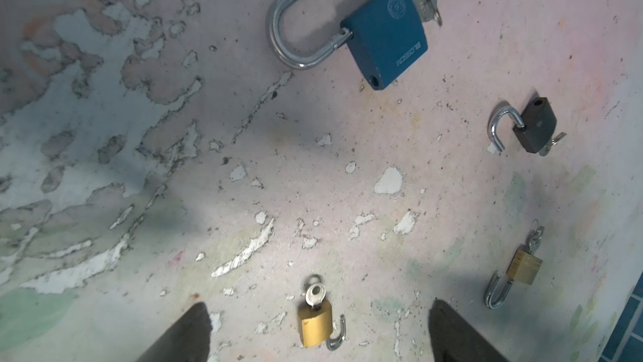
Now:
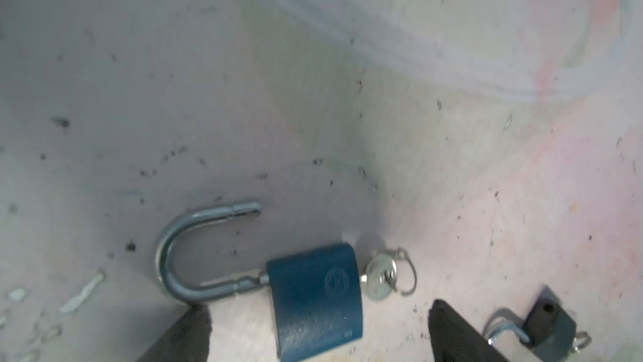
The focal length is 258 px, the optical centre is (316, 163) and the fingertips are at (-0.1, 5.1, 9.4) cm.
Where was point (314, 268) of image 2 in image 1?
[379, 1]
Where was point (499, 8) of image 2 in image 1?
out of view
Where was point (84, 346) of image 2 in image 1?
[217, 30]
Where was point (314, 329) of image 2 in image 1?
[393, 46]
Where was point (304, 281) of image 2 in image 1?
[375, 12]
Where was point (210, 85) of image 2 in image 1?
out of view
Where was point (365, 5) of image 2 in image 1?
out of view
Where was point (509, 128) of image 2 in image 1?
out of view
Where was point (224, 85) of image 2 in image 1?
out of view
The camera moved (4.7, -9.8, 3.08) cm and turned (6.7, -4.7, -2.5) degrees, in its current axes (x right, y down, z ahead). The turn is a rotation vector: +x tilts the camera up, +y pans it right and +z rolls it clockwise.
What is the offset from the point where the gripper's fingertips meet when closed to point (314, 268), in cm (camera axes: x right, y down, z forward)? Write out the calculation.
Match in image 1: (379, 1)
Lens distortion: small, but non-square pixels can throw off triangulation
Depth by eye ≈ 10.0 cm
Right of the camera ≈ -0.1 cm
Down from the camera ≈ 3.8 cm
Offset = (right, down, depth) - fingertips = (-0.1, 3.8, 10.0) - (-0.1, 5.1, 9.4) = (0.0, -1.3, 0.6) cm
Is that point where the fingertips would close? maybe
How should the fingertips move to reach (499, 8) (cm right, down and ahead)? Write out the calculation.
Match in image 1: out of view, so can't triangulate
Depth by eye ≈ 12.6 cm
Right of the camera ≈ 8.9 cm
Down from the camera ≈ -7.1 cm
Offset = (right, down, depth) - fingertips = (8.9, -7.1, 12.6) - (-0.1, 5.1, 9.4) = (9.0, -12.2, 3.2) cm
Is that point where the fingertips would close? no
